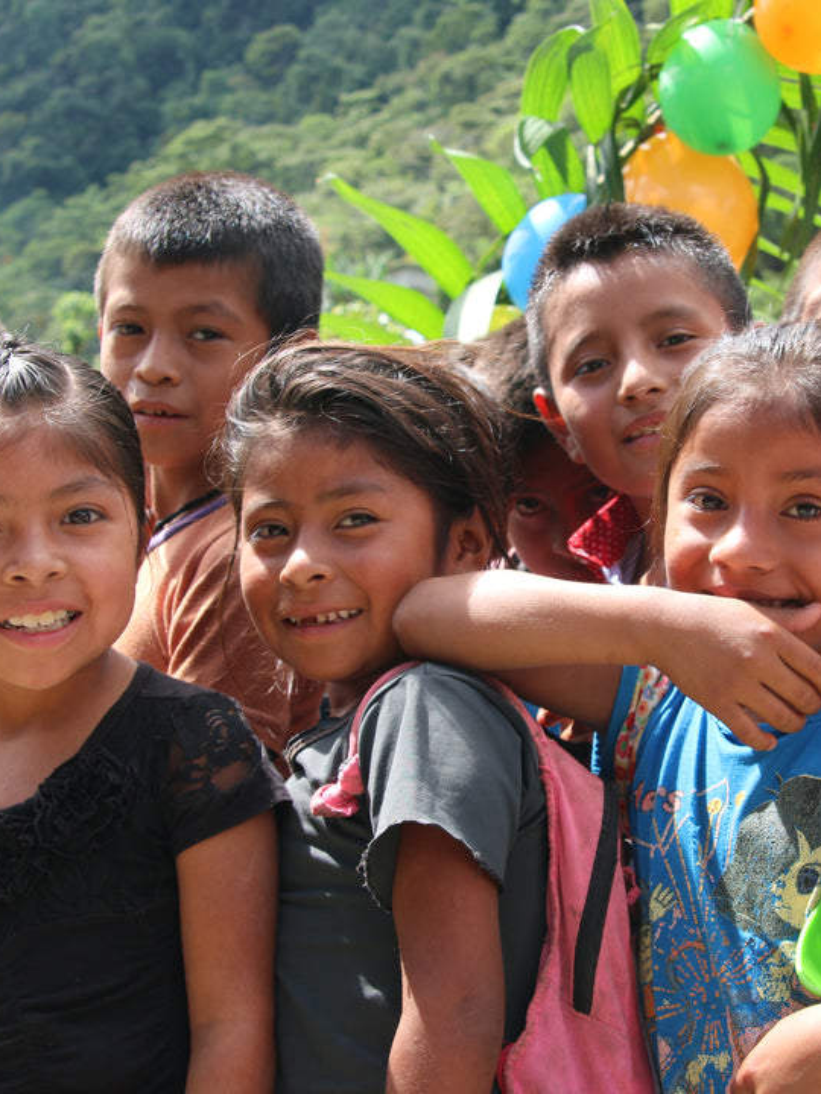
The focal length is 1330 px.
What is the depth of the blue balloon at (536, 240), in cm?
377.9
